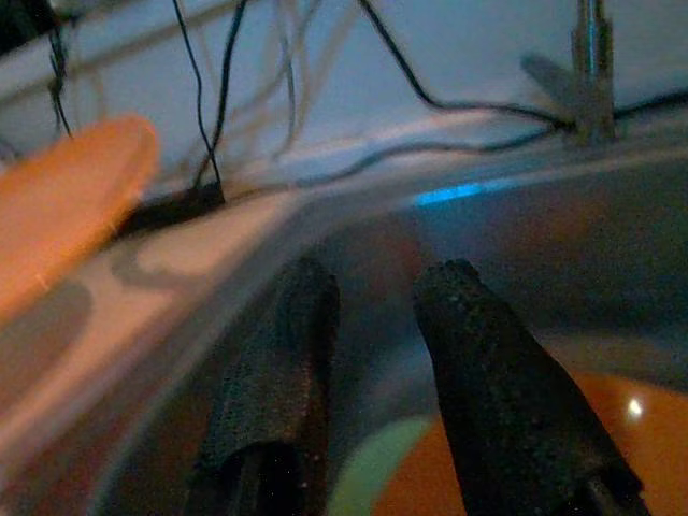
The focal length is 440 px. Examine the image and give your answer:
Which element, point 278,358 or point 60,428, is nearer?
point 278,358

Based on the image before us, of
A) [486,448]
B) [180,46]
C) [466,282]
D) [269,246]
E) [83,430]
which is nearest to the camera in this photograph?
[486,448]

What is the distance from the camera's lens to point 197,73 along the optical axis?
1.548 ft

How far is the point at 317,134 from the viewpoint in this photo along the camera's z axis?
0.50 metres

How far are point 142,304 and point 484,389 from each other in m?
0.31

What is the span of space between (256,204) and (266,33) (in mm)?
176

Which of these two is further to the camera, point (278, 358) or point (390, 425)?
point (390, 425)

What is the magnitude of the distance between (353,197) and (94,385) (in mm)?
271

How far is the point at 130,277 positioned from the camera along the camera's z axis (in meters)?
0.39

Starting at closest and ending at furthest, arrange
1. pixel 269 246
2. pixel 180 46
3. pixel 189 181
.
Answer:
pixel 269 246 → pixel 180 46 → pixel 189 181

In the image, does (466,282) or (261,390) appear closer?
(261,390)

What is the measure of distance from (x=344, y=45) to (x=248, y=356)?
1.389 ft

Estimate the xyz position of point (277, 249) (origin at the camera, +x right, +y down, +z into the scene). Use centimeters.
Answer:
(-5.4, -0.2, 35.6)

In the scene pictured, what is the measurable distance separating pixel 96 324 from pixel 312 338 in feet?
0.99

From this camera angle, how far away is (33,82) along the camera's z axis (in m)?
0.54

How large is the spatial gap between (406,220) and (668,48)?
0.27 m

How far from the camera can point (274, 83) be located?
1.538 ft

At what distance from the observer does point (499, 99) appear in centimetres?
41.3

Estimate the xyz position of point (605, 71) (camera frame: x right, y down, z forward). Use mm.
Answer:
(196, -134, 318)

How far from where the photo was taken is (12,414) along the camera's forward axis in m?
0.23

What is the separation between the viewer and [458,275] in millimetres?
89

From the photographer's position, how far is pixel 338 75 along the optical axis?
0.45m

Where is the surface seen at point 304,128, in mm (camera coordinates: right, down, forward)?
(-44, -143, 498)
